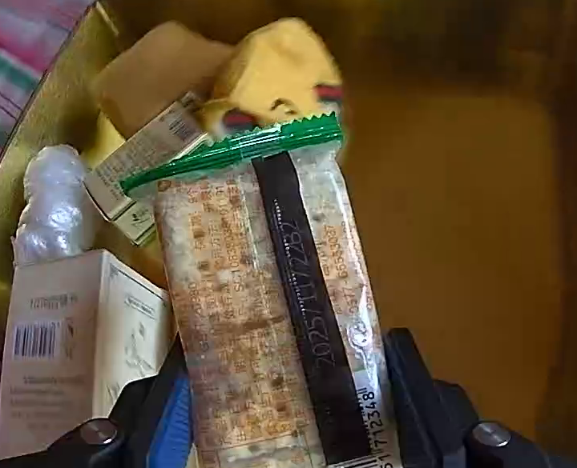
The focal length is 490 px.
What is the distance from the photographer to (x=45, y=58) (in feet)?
1.09

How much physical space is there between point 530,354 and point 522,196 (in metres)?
0.07

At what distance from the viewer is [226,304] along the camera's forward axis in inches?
4.24

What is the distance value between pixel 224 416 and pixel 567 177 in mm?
181

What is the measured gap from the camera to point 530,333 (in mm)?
181

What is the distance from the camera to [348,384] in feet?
0.33

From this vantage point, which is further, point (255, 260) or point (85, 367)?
point (85, 367)

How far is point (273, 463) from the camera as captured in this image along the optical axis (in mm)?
96

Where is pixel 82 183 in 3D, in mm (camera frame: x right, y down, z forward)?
(-105, -25, 235)

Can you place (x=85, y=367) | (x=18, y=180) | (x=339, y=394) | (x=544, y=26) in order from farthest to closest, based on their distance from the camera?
(x=18, y=180)
(x=544, y=26)
(x=85, y=367)
(x=339, y=394)

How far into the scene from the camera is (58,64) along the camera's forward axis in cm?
25.0

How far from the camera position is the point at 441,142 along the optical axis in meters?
0.22

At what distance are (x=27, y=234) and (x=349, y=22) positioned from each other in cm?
20.2

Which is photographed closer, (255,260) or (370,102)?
(255,260)

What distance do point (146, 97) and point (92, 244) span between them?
8.0cm

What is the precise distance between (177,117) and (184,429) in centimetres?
16.7

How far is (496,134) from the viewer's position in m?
0.22

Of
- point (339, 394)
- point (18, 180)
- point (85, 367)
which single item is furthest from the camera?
point (18, 180)

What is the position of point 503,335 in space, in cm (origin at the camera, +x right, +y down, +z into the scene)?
(8.7, 4.2, 18.5)

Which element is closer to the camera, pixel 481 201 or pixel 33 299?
pixel 33 299

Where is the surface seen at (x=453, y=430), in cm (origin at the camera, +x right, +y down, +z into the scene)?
(2.9, 3.5, 8.0)

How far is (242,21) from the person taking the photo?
0.27 meters

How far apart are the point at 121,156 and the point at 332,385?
0.562 ft
